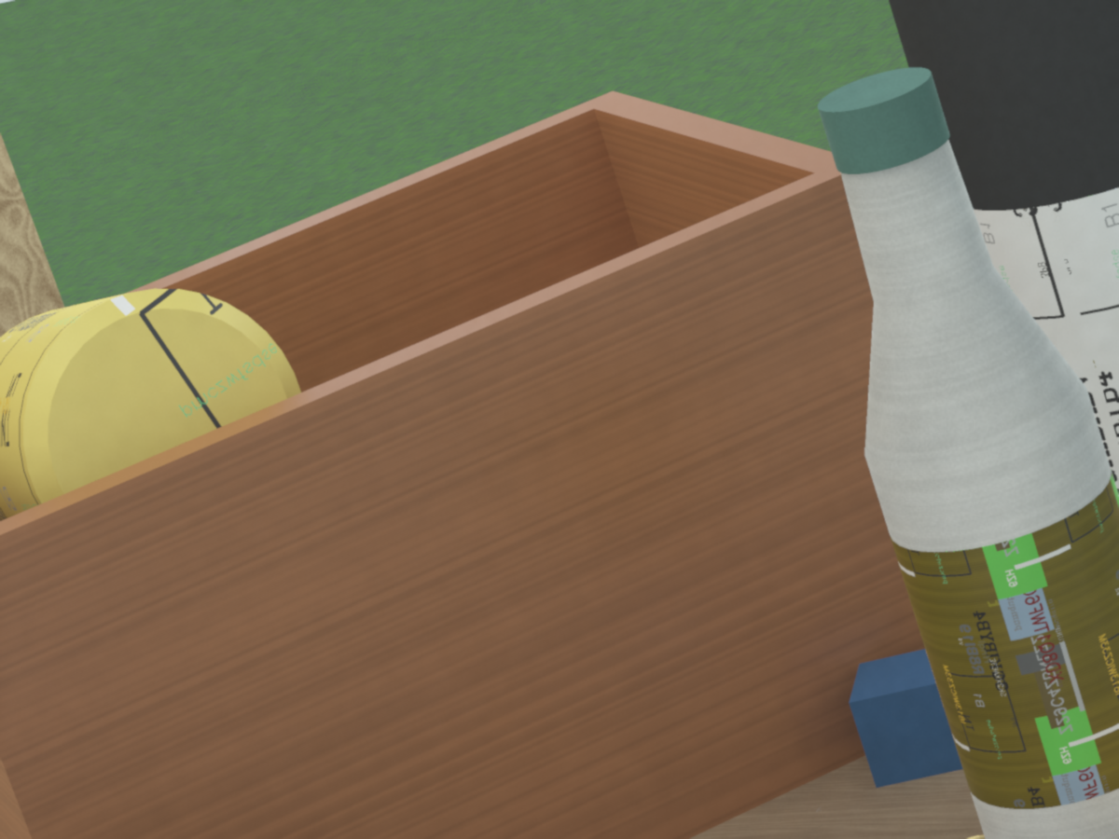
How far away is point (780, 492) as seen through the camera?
1.291 meters

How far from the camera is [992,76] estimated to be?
123.0 centimetres

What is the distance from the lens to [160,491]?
122.0 cm

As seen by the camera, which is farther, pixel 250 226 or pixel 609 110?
pixel 250 226

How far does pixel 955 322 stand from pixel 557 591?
0.662 ft

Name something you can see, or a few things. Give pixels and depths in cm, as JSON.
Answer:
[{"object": "block", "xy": [902, 720], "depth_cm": 128.2}]

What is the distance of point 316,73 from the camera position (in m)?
5.884

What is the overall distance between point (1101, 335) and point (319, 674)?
243 mm

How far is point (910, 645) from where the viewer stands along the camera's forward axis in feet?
4.315

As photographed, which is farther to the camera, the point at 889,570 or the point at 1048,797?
the point at 889,570

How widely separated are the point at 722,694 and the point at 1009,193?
0.174m

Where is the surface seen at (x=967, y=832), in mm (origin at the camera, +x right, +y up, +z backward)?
(116, -117, -1241)

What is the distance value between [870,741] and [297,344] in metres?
0.255

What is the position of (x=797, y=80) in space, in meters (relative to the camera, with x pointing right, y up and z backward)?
(0.273, 0.389, -5.025)

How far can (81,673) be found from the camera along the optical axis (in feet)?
4.005

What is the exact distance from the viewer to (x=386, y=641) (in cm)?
125.3

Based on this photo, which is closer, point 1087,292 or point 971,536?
point 971,536

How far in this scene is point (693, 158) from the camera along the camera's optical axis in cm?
138.2
